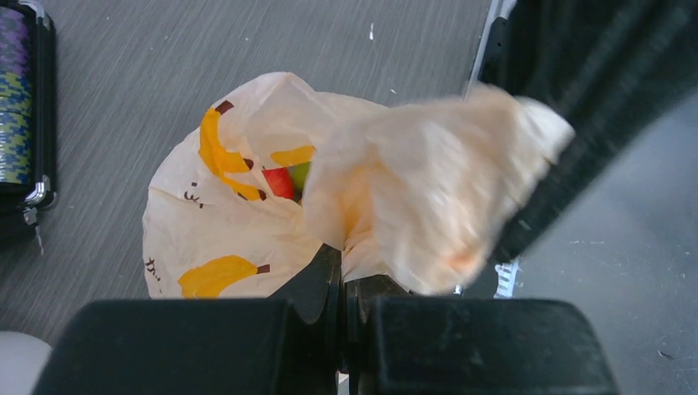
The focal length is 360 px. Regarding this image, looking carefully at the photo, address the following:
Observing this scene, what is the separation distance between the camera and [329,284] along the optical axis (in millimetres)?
90

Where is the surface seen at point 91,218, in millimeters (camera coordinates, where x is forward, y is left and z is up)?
(354, 259, -20)

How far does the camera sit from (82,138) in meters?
0.37

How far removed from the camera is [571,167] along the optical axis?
0.07 m

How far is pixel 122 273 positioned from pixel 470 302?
0.40 m

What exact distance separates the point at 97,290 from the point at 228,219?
10.39 inches

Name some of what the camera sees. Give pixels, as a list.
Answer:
- bag (428, 181)

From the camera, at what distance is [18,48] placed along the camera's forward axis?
337 millimetres

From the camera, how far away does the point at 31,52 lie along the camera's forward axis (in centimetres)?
34.7

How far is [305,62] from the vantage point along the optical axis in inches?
17.62

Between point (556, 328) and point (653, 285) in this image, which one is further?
point (653, 285)

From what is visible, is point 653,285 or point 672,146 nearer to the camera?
point 653,285

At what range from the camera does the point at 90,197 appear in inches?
14.11

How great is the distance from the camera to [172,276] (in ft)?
0.58

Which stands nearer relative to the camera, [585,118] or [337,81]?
[585,118]

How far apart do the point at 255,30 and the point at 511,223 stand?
45.2 centimetres

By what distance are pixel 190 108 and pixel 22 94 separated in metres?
0.15

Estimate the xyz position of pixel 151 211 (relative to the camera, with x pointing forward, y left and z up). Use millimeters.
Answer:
(189, 105, -7)
